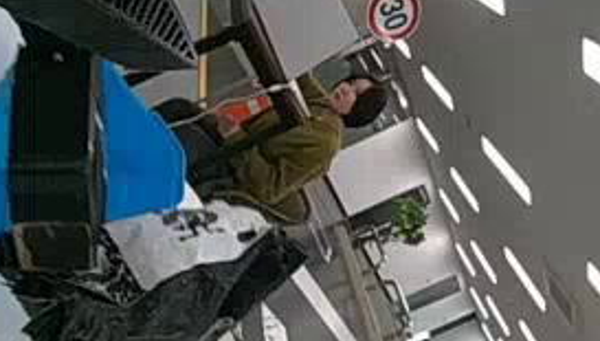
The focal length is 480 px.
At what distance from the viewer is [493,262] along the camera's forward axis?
7.581 metres

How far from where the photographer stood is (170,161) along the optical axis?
673 millimetres

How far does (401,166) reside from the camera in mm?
8302

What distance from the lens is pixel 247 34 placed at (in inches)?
60.58

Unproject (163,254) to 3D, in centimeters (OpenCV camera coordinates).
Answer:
(-15.5, 9.8, 57.7)

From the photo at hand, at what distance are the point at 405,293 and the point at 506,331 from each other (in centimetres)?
192.1

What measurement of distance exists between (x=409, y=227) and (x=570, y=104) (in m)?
4.574

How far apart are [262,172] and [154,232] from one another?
143.2cm

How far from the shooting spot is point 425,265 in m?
8.324

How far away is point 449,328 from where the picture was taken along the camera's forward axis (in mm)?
8207

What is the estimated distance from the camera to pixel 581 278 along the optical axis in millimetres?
4797

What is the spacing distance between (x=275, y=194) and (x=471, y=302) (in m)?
7.533

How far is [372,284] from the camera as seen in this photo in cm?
800.0

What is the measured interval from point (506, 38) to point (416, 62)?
3.549 meters

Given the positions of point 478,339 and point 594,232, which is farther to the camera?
point 478,339

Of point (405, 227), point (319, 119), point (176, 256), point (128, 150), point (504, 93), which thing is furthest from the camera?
point (405, 227)

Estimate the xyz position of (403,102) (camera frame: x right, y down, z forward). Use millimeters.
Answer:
(1898, -1247, 8646)

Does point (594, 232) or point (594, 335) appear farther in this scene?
point (594, 335)

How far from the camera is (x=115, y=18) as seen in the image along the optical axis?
0.167 meters

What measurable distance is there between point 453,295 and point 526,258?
2.265 m

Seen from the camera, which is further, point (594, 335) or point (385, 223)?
point (385, 223)

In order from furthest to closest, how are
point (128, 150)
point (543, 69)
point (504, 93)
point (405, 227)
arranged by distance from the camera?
point (405, 227)
point (504, 93)
point (543, 69)
point (128, 150)

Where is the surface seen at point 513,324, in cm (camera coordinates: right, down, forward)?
(360.5, 261.3, 752.6)
